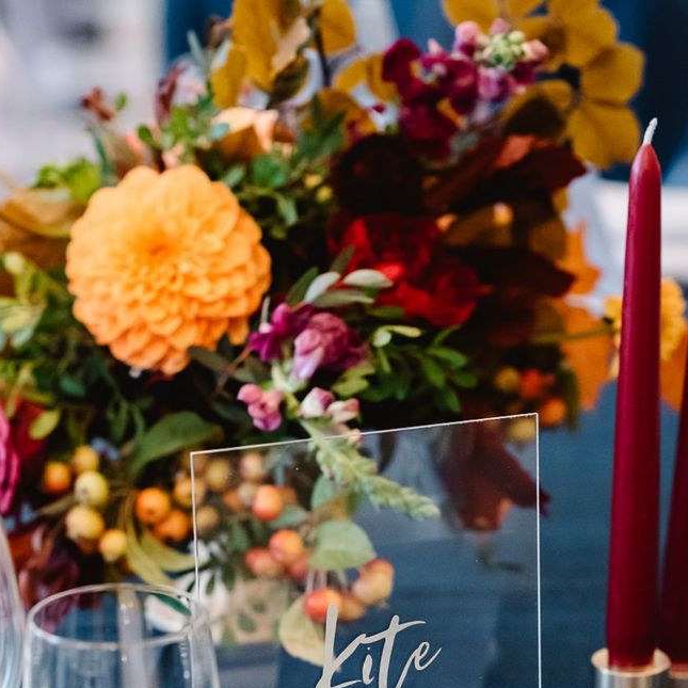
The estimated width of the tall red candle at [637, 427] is 19 mm.
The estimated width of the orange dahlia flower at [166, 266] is 92 mm.
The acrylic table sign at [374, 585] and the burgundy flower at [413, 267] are 186 mm apart.
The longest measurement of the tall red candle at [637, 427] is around 237 mm.
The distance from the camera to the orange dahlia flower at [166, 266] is 848 mm.
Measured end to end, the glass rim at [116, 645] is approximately 64 mm.
